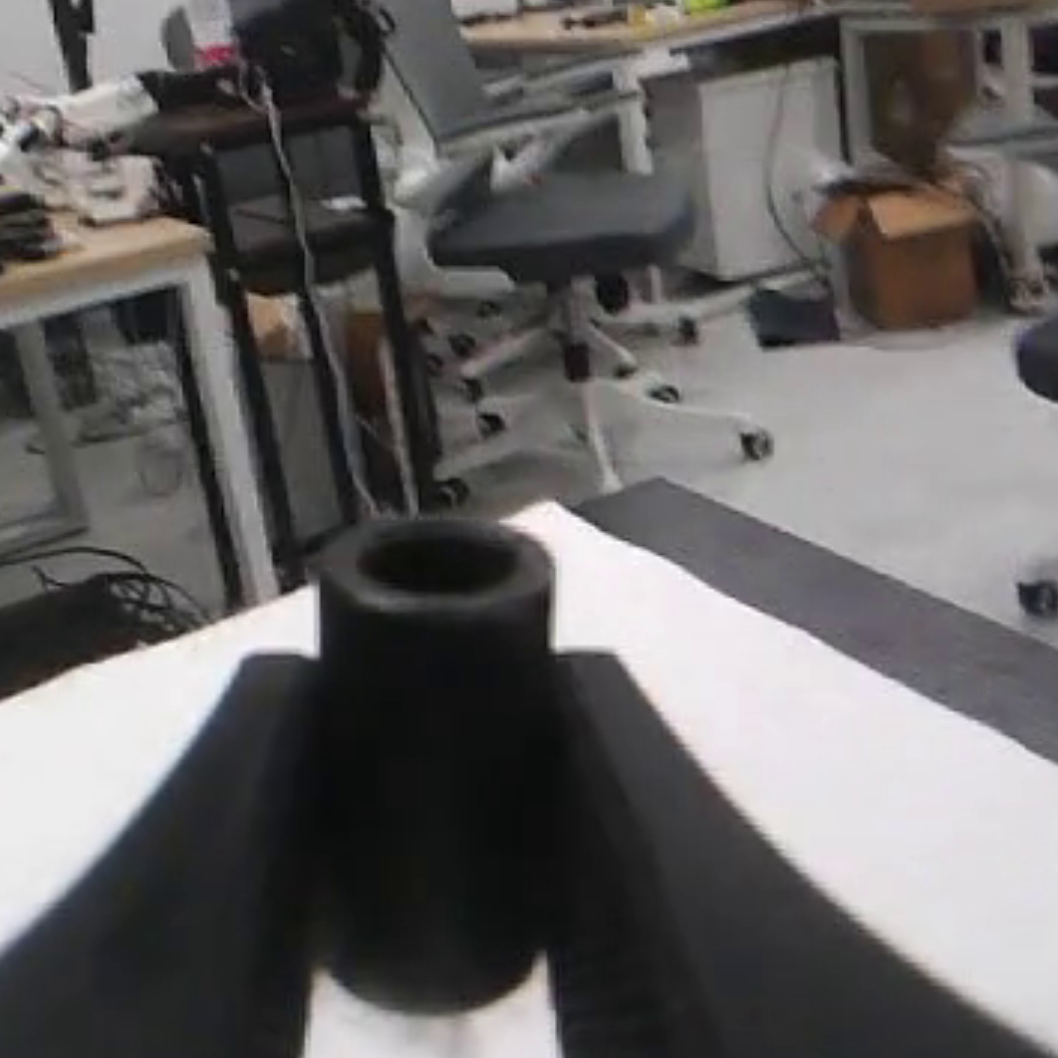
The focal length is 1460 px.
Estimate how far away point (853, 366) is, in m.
3.229
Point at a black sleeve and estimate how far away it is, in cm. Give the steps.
Position in the image: (428, 721)
Endpoints: (440, 518), (440, 1011)
Span in pixels = 1011 − 518 = 493 px
True span ≈ 3.6 cm
Depth = focal length × true span ÷ span in pixels = 1460 × 3.6 ÷ 493 = 10.7 cm
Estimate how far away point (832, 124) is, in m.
3.616
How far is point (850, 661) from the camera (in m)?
0.644
